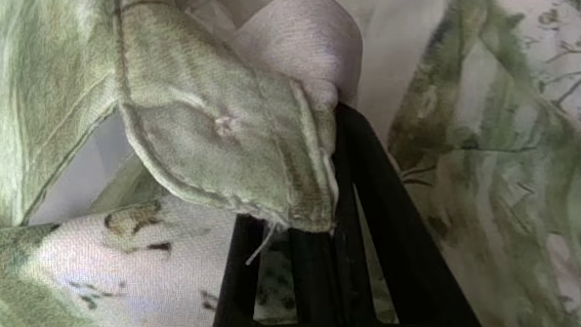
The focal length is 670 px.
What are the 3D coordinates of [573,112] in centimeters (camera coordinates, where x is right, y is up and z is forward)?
(15.8, 2.9, 38.4)

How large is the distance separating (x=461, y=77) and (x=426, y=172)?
0.051m

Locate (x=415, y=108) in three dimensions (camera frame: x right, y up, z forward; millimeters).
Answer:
(58, 26, 319)

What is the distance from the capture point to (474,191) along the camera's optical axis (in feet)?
1.149

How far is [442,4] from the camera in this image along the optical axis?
1.034ft

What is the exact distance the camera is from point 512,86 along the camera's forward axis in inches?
13.35

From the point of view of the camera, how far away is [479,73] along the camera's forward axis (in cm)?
33.3

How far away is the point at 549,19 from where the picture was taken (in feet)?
1.170

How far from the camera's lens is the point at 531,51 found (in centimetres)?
36.1

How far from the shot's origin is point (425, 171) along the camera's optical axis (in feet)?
1.073

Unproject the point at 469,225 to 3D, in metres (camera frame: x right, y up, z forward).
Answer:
(0.088, -0.030, 0.338)

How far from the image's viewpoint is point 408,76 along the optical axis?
12.61 inches

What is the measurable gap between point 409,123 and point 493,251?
0.082 metres

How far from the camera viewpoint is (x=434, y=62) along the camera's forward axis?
0.319 meters
